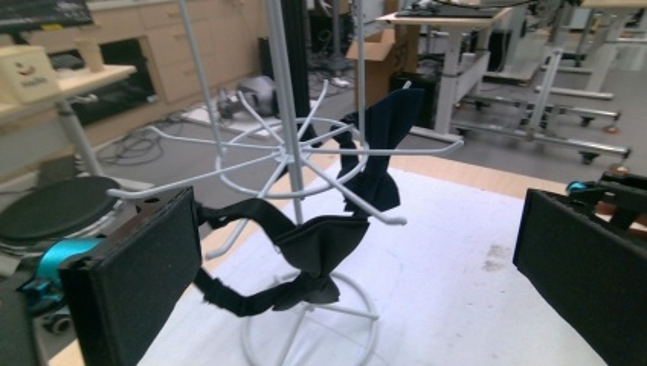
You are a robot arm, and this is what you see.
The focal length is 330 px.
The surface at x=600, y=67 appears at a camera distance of two hundred forty-nine centimetres.
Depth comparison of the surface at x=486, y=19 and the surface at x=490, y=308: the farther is the surface at x=486, y=19.
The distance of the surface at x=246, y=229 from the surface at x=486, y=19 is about one hundred sixty-eight centimetres.
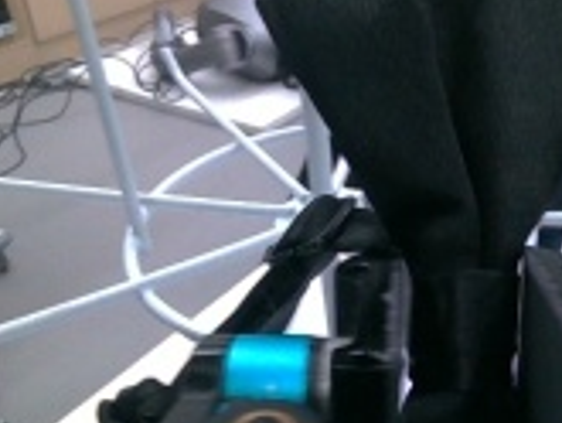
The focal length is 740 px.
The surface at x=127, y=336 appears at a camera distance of one hundred fifty-two centimetres.
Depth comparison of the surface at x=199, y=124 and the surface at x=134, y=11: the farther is the surface at x=134, y=11.
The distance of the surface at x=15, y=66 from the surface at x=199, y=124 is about seventy-seven centimetres.
